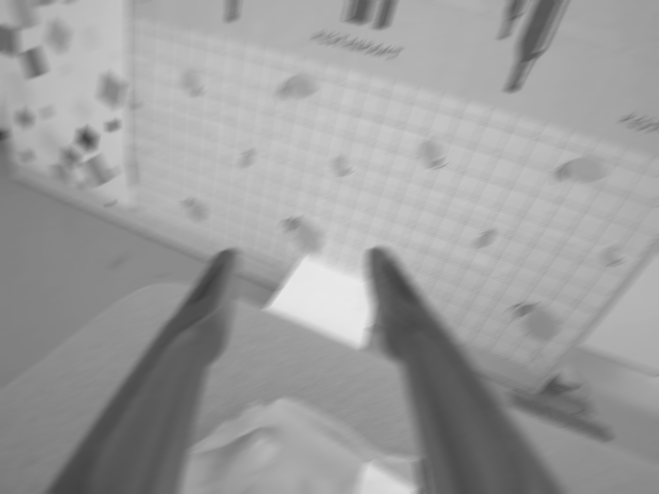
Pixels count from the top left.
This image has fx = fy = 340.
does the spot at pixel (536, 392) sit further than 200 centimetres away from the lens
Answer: Nope
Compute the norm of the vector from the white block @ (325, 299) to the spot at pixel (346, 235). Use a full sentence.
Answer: A straight line from the white block @ (325, 299) to the spot at pixel (346, 235) would be 16.9 centimetres long.
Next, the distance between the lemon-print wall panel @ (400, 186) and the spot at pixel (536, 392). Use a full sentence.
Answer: distance from the lemon-print wall panel @ (400, 186) to the spot at pixel (536, 392) is roughly 64.3 centimetres
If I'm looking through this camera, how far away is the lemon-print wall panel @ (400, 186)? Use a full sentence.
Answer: The distance between the lens and the lemon-print wall panel @ (400, 186) is 76.0 centimetres.
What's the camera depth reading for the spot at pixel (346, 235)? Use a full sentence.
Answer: From the viewpoint of this photo, the spot at pixel (346, 235) is 84.5 centimetres away.
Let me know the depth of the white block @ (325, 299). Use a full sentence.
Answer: The white block @ (325, 299) is at a depth of 78.3 centimetres.
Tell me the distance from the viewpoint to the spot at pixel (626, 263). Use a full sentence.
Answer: The distance from the camera to the spot at pixel (626, 263) is 72.3 centimetres.
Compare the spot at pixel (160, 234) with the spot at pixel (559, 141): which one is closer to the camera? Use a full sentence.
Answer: Of the spot at pixel (160, 234) and the spot at pixel (559, 141), the camera is closer to the spot at pixel (559, 141).
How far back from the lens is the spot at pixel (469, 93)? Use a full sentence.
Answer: From where the picture was taken, the spot at pixel (469, 93) is about 65.4 centimetres away.
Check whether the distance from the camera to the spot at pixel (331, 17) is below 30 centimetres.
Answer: Nope
